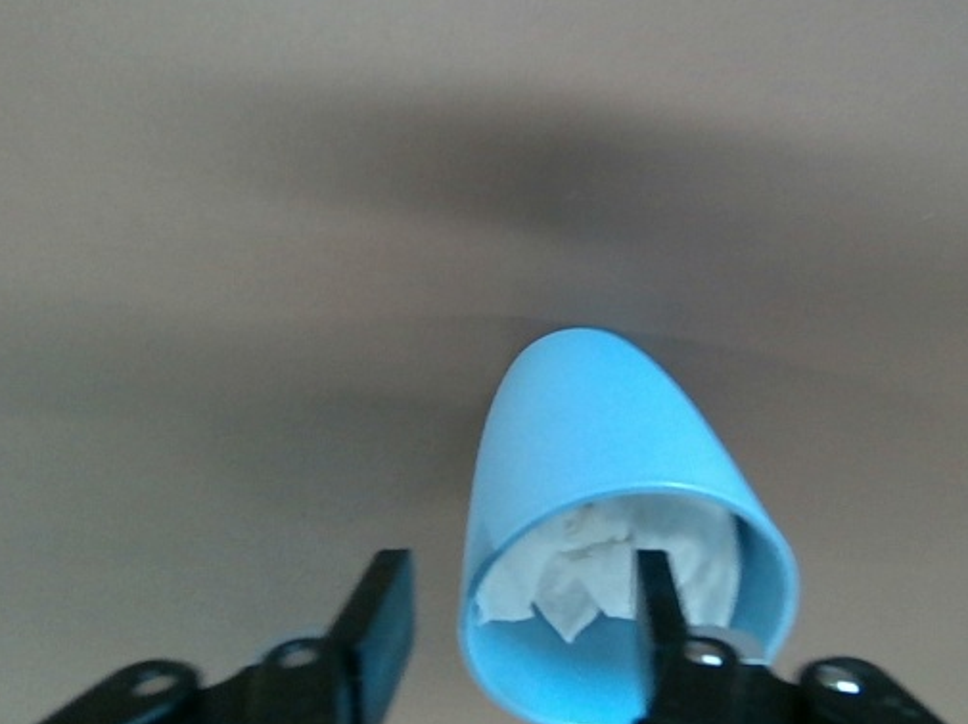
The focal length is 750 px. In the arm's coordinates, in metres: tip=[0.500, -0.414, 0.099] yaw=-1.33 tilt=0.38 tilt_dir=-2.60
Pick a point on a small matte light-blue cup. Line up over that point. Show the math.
Small matte light-blue cup: at (606, 487)
Where the gripper would land: (507, 431)
Offset right in the picture ~ 0.019 m
Offset up in the picture ~ 0.025 m (measured parallel to the ground, though from here the point appears below the landing spot)
Picture right, in the arm's axes = (cos(yaw), sin(yaw)) = (cos(-1.33), sin(-1.33)) = (0.238, -0.971)
Picture up, in the arm's axes = (-sin(yaw), cos(yaw)) = (0.971, 0.238)
Move = offset right * picture right + offset up * picture up = 0.019 * (0.238, -0.971) + 0.025 * (0.971, 0.238) = (0.029, -0.012) m
Target = tip + move = (0.500, -0.414) + (0.029, -0.012) = (0.529, -0.426) m
Length of the move = sqrt(0.029**2 + (-0.012)**2) = 0.031 m
Lined up already (within 0.02 m)? 0.031 >= 0.02, so no
